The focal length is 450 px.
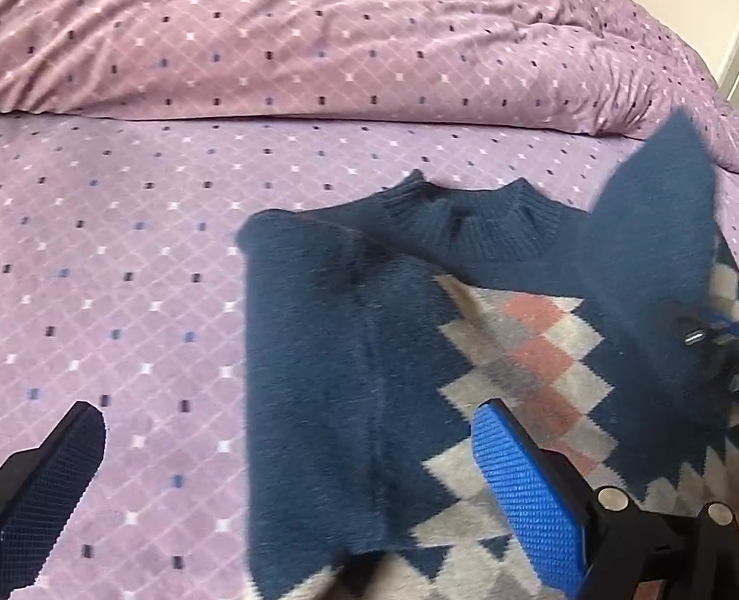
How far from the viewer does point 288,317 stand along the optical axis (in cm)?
24.4

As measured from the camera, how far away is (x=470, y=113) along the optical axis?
0.470m

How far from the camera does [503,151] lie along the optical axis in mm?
479

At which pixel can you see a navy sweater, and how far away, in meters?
(344,367), 0.242 meters

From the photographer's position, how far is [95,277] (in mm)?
288

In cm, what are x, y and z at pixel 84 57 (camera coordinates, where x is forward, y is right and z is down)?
(33.0, -27.0, -24.1)

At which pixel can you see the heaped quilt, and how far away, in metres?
[213, 10], 0.361 metres

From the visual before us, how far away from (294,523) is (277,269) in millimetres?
141

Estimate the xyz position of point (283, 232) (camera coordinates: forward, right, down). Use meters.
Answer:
(0.264, -0.051, -0.040)

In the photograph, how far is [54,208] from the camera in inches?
12.16

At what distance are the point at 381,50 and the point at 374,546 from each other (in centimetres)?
42.8

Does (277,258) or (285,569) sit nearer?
(285,569)

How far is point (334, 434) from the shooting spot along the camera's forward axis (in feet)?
0.743

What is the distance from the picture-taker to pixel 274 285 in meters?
0.253

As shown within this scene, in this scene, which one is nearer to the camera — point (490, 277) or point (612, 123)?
point (490, 277)

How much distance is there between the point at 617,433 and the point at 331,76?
402mm

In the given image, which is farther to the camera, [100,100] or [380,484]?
[100,100]

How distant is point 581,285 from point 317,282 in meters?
0.237

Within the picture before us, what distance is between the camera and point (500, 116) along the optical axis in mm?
485
